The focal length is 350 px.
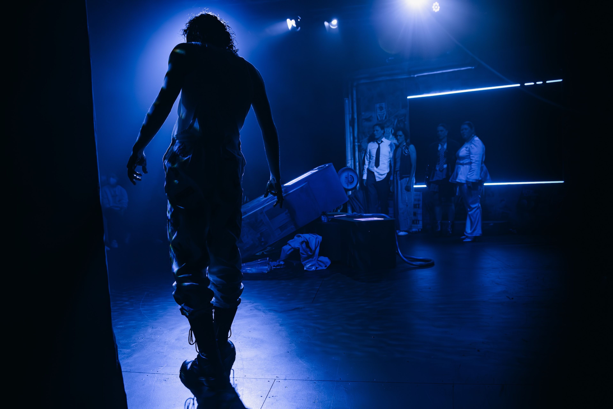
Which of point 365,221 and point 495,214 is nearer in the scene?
point 365,221

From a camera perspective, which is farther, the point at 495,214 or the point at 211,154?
the point at 495,214

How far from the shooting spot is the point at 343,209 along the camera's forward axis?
316 inches

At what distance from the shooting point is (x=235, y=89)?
1557 mm

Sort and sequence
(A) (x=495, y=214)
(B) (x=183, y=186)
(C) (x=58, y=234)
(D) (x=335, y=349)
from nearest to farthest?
(C) (x=58, y=234) → (B) (x=183, y=186) → (D) (x=335, y=349) → (A) (x=495, y=214)

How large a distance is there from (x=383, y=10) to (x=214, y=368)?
23.0 ft

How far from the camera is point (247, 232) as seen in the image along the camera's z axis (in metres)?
4.29

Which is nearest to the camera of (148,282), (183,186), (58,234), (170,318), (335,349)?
(58,234)

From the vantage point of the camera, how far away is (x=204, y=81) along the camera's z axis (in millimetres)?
1477

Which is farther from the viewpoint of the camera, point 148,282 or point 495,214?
point 495,214

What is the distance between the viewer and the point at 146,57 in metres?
6.52

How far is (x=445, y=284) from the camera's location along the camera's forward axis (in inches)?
127

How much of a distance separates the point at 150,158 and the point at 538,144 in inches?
299

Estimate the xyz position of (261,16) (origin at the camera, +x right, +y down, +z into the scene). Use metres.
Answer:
(-0.88, -3.65, 6.84)

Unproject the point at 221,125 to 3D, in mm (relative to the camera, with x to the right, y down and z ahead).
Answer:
(-361, -335, 1510)

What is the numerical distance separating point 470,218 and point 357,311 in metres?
4.23

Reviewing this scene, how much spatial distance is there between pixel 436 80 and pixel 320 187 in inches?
166

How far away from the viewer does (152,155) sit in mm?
7191

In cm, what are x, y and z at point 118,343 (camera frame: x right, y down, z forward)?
(-113, 83, 211)

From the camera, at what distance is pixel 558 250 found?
4625mm

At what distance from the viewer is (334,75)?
7914mm

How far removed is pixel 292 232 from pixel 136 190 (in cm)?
395

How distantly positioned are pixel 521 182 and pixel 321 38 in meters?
5.04
